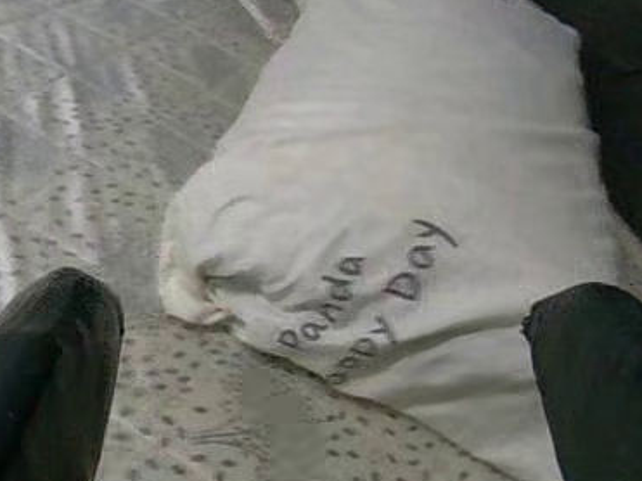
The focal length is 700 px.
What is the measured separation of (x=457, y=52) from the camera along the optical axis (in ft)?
2.083

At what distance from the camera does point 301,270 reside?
0.483 meters

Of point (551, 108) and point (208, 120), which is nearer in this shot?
point (551, 108)

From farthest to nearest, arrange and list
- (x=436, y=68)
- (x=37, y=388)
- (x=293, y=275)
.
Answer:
(x=436, y=68) → (x=293, y=275) → (x=37, y=388)

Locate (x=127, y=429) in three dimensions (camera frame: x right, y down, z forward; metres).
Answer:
(-0.126, 0.123, 0.443)

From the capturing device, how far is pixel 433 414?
1.702 feet

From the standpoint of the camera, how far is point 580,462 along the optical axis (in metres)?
0.091

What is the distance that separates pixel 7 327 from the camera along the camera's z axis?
7.7 cm

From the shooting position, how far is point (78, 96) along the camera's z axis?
26.85 inches

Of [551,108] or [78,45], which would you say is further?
[78,45]

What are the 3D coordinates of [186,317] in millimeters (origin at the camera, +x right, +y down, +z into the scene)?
(-100, 57, 513)

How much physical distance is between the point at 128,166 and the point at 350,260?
10.12 inches

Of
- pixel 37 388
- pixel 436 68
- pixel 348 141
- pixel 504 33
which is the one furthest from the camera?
pixel 504 33

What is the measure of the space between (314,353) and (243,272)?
7.6 centimetres

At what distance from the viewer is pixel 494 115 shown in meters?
0.583

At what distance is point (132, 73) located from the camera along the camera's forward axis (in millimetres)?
741

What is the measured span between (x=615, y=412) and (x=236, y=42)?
0.839 m

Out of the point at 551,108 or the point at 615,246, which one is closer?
the point at 615,246

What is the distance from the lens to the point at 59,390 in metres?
0.072

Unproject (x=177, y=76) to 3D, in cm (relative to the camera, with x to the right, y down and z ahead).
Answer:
(-15.6, -17.7, 76.4)

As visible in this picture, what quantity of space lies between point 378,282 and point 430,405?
10.7cm

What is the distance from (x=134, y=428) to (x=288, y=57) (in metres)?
0.367

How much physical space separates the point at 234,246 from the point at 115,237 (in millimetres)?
126
